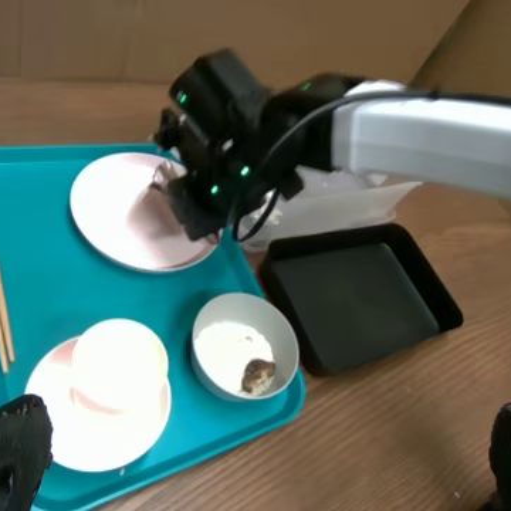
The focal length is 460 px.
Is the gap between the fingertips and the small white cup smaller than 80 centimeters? yes
